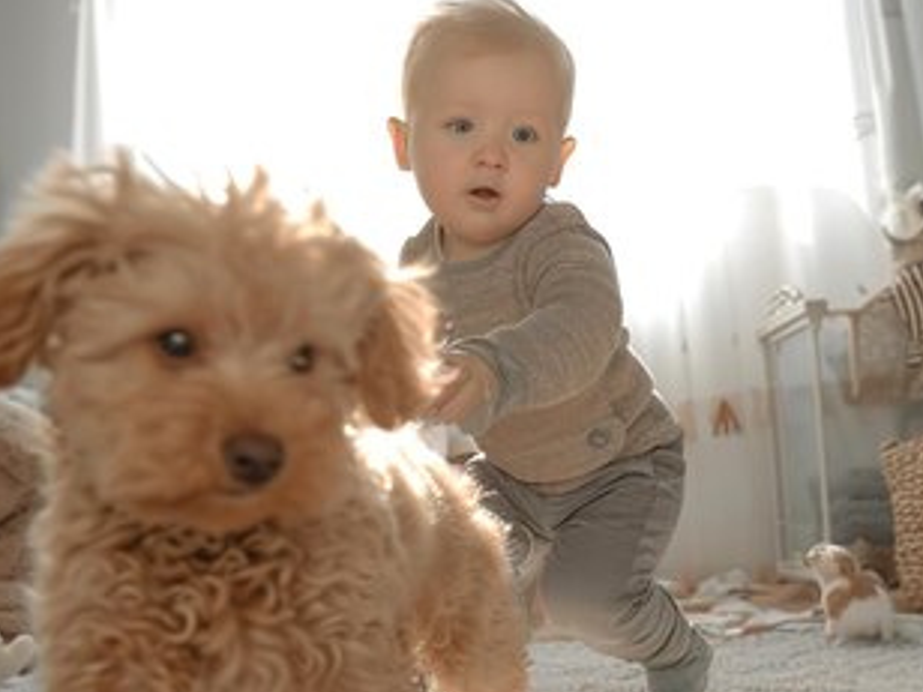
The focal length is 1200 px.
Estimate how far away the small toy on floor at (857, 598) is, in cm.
205.6
